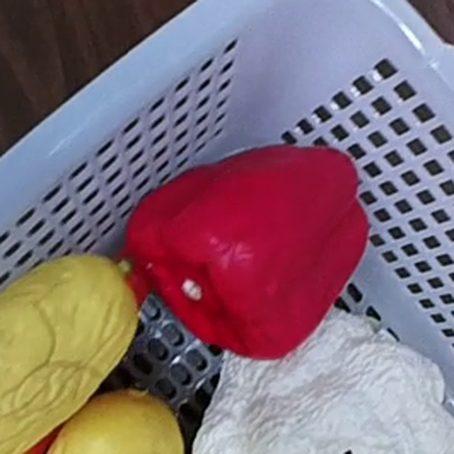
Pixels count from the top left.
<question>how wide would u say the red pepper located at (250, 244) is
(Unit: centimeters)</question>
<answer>8.7 centimeters</answer>
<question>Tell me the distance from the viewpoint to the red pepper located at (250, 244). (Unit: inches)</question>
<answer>7.2 inches</answer>
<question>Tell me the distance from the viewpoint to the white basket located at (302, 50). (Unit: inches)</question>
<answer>7.8 inches</answer>
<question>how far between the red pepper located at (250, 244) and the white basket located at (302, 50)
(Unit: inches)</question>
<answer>2.9 inches</answer>
